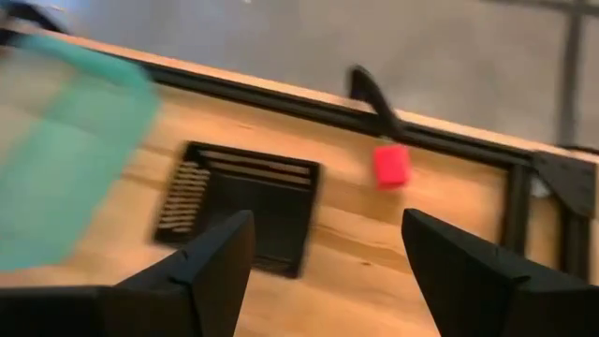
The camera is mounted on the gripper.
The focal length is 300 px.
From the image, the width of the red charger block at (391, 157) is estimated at 3.7 cm.
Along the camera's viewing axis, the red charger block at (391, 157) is 32.1 cm out.
